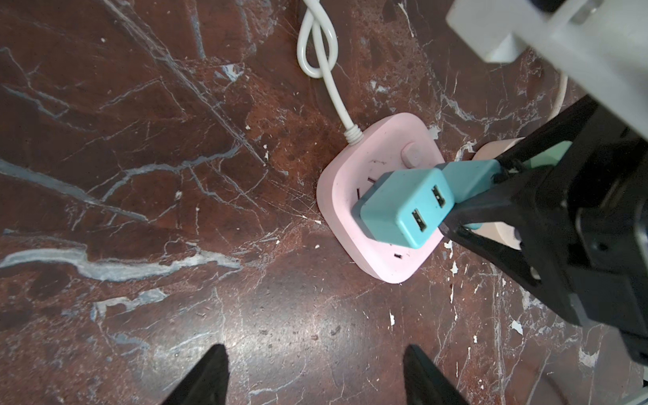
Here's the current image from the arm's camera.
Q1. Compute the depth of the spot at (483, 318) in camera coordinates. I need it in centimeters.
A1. 28.7 cm

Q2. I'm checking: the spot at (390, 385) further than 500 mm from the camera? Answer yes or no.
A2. No

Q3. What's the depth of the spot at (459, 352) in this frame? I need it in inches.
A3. 10.7 in

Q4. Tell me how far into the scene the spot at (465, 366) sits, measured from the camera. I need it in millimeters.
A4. 278 mm

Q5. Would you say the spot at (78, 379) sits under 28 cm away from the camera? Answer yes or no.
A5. Yes

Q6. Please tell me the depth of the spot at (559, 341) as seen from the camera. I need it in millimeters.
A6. 357 mm

